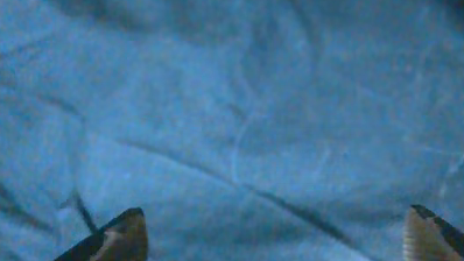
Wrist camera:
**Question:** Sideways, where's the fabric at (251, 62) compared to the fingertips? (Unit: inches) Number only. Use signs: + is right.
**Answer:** -0.4

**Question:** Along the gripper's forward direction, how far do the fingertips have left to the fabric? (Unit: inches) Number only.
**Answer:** 3.8

